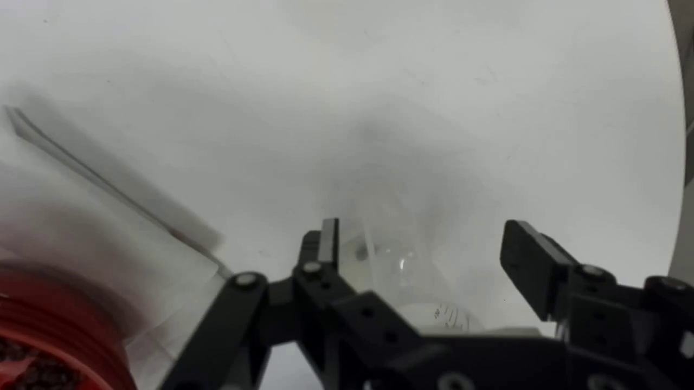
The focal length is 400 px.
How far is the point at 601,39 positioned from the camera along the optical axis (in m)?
0.231

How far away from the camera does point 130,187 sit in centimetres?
22.7

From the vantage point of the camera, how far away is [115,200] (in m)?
0.215

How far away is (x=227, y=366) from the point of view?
8.3 centimetres

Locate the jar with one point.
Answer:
(401, 265)

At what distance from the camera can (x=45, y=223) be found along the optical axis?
0.687 ft

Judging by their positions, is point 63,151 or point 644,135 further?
point 644,135

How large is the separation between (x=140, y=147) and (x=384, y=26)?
147 mm

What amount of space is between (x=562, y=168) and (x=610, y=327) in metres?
0.201

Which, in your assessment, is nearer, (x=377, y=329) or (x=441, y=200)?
(x=377, y=329)

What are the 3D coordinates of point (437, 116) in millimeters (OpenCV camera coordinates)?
(54, -47, 237)

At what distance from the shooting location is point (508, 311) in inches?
12.54

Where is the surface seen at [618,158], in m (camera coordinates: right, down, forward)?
(0.184, -0.025, 0.270)

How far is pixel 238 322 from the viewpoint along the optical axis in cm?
9.6

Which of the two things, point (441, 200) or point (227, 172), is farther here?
point (441, 200)

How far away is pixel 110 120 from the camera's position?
0.210 metres

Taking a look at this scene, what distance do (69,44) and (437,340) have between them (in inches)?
8.39

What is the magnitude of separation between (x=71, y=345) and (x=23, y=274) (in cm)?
5.0
